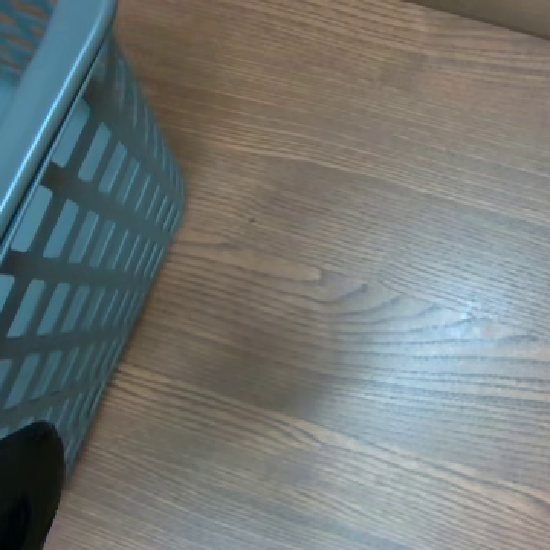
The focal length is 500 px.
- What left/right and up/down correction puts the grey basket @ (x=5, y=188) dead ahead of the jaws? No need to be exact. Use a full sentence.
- 0.09 m to the left and 0.03 m up should do it.
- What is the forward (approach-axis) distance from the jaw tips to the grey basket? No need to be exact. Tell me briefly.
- It's 0.08 m.
